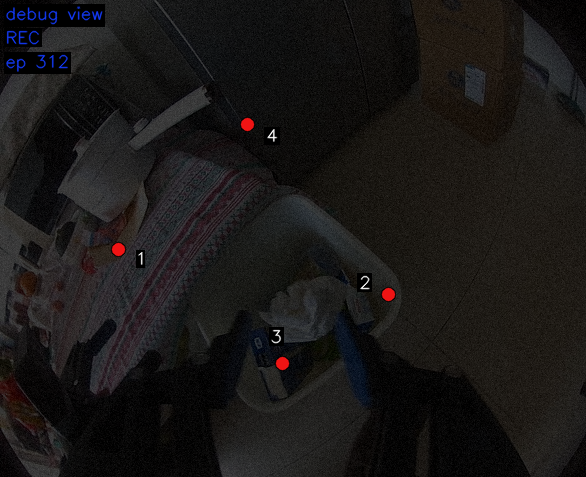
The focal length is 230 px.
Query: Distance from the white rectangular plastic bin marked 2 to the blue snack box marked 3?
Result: About 0.151 m.
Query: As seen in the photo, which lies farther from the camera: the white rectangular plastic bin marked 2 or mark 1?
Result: I'd go with mark 1.
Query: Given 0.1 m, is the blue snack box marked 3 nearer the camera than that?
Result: no
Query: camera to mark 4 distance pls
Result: That's 0.400 m.
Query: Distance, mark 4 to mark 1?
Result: Best guess: 0.366 m.
